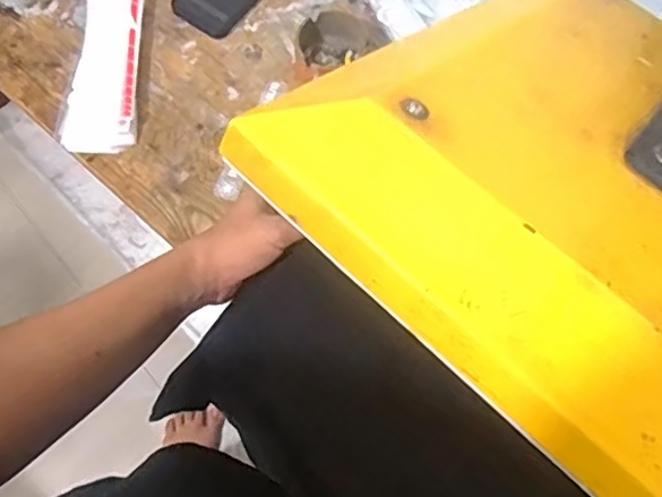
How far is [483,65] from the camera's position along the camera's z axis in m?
0.342

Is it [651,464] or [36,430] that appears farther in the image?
[36,430]

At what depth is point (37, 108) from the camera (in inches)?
29.55

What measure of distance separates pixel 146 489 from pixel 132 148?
0.347 metres

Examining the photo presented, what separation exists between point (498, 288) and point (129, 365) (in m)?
0.300

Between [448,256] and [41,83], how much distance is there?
2.157ft

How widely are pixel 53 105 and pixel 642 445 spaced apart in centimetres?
69.5

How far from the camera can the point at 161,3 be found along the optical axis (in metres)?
0.796

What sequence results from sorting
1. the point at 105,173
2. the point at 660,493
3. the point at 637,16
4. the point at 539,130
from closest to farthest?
the point at 660,493 → the point at 539,130 → the point at 637,16 → the point at 105,173

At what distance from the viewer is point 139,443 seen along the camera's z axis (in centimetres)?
64.0

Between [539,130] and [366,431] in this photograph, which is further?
[366,431]

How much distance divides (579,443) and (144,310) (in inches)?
12.06

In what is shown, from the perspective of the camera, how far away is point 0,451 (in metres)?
0.396

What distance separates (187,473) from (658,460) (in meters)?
0.470

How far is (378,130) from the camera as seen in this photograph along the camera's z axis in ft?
0.917

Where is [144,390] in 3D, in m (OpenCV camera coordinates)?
(-0.179, 0.134, 0.645)

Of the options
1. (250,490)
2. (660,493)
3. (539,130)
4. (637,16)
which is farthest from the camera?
(250,490)

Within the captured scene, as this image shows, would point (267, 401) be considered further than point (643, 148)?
Yes

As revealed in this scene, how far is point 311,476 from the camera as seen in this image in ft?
2.132

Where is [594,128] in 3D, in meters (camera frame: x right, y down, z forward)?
(0.131, -0.060, 0.340)

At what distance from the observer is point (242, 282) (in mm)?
541

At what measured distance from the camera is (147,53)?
0.765 metres

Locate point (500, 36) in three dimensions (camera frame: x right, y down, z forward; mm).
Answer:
(94, -118, 372)
